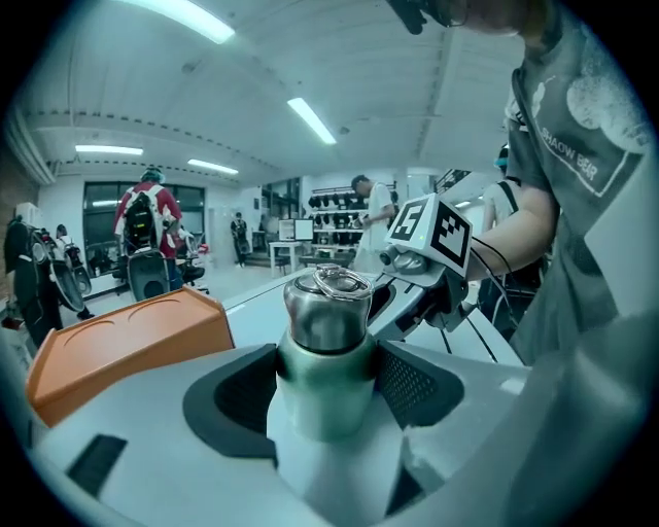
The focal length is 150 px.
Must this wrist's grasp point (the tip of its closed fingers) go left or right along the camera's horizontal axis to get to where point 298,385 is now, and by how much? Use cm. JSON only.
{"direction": "left", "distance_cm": 2.5}

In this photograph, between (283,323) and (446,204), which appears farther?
(283,323)

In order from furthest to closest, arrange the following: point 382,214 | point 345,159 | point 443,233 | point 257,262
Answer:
point 257,262 > point 345,159 > point 382,214 > point 443,233

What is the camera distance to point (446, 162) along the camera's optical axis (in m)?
2.705

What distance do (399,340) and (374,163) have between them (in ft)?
13.899

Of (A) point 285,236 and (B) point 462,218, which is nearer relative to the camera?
(B) point 462,218

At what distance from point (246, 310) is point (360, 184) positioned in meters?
1.781

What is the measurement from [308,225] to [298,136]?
182.1 cm

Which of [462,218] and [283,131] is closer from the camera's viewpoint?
[462,218]

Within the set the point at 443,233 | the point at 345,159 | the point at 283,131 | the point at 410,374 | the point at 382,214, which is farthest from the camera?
the point at 345,159

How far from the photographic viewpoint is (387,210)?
59.26 inches

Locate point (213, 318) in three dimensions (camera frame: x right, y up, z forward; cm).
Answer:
(-14.2, -6.7, 16.3)

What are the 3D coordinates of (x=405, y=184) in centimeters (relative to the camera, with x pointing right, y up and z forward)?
(179.9, 186.8, 318.8)

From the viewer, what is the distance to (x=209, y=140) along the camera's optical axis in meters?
2.112

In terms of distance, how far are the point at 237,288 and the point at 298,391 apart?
10.190ft

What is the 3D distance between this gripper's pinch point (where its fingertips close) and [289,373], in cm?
4.6

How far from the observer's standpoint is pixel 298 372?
0.237ft

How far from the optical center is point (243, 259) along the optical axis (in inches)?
171.23

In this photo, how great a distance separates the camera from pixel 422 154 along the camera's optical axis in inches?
102.96

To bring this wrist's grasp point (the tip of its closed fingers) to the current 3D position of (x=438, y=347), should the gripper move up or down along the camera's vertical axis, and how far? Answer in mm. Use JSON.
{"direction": "down", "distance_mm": 80}

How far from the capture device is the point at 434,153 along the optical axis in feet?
8.607

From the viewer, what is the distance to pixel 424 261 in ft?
0.458

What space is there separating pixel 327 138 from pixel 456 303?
288.0cm

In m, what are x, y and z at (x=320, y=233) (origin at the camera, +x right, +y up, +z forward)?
(-0.170, 0.740, 3.602)

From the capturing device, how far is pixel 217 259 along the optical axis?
4.119 metres

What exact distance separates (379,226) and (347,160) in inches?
116.17

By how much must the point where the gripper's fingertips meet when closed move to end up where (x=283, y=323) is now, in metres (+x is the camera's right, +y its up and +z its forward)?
(-0.094, -0.062, 0.176)
